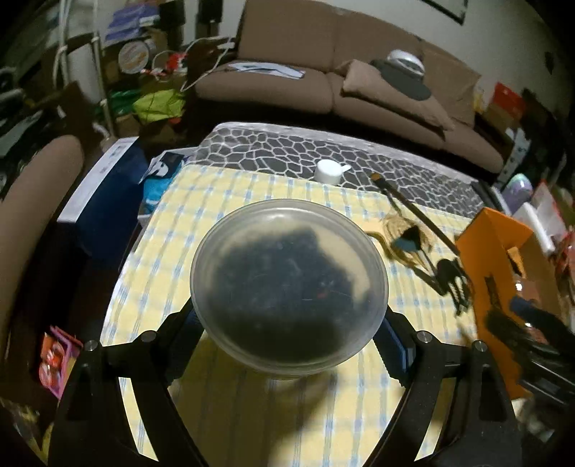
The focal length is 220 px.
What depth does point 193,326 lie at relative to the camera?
0.085 metres

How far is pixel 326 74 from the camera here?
1.067 m

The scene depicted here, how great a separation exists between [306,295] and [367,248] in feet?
0.123

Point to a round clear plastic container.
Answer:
[289,286]

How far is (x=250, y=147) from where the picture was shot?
0.388 meters

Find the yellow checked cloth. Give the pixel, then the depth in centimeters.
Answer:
(230, 406), 14.7 centimeters

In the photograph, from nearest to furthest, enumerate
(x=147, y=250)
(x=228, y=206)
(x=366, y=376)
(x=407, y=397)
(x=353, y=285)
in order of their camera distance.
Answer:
(x=407, y=397)
(x=353, y=285)
(x=366, y=376)
(x=147, y=250)
(x=228, y=206)

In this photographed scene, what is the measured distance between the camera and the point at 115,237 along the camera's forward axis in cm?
57.6

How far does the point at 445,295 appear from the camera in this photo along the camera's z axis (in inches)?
9.62

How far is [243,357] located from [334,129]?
3.236ft

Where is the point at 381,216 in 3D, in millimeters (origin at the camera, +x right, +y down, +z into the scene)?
(145, -25, 317)

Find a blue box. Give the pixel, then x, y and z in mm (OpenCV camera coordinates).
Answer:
[104, 194], at (-534, -112, 489)

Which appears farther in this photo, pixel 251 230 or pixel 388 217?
pixel 388 217

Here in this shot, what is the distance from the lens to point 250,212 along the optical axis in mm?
104

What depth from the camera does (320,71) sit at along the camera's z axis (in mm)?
1059

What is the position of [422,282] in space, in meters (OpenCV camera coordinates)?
(0.185, 0.068, 0.254)

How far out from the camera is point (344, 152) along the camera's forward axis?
0.426 m

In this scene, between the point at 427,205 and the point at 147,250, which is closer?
the point at 147,250

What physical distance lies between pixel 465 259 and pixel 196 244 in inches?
15.88

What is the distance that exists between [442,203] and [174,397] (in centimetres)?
53.6
